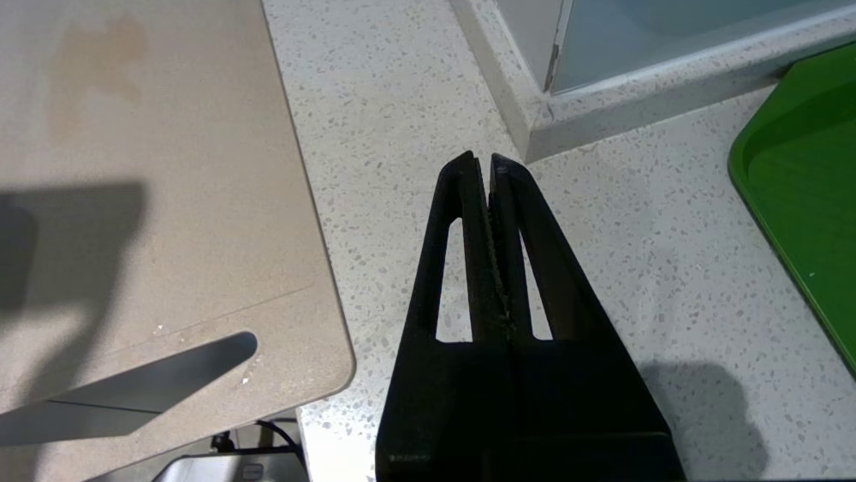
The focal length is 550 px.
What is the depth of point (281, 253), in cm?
32.5
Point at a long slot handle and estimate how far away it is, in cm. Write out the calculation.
Location: (131, 385)
Opposite edges: (114, 375), (134, 431)
Size in the image = sqrt((134 - 114)**2 + (431 - 375)**2) = 59 px
Physical size ~ 3.2 cm
Depth = focal length * physical size / size in the image = 550 * 3.2 / 59 = 29.8 cm
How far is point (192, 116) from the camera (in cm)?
37.1
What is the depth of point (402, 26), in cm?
40.3
